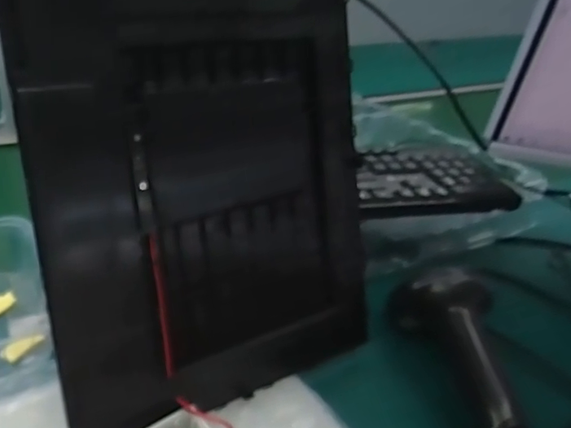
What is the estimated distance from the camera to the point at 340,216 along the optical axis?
410 millimetres

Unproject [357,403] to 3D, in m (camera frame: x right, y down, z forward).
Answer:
(0.054, 0.151, 0.426)

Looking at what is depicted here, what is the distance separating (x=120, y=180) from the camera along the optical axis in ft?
0.927

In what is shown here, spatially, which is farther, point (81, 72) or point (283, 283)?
point (283, 283)

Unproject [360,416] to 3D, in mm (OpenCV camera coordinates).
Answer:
(56, 158, 420)

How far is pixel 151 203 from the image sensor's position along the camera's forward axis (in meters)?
0.300

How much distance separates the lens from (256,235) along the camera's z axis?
366 millimetres

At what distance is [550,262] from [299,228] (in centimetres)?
33.6

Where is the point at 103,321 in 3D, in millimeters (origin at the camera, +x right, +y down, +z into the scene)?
(-106, 62, 281)

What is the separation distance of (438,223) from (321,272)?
27.9 cm

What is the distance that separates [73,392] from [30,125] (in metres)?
0.155

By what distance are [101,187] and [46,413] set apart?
0.527ft

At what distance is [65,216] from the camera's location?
26.1cm

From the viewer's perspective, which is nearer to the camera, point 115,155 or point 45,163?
point 45,163

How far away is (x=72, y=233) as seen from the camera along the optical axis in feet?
0.870

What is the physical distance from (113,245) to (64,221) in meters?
0.032

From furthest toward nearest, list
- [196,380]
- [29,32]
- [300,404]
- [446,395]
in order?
[446,395], [300,404], [196,380], [29,32]

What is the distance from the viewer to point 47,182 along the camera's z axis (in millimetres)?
252

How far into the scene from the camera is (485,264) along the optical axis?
2.026 ft

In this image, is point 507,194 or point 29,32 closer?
point 29,32

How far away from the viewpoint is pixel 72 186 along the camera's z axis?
0.856 feet

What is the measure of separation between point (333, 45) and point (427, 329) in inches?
9.48

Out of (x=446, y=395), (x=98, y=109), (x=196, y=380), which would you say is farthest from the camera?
(x=446, y=395)
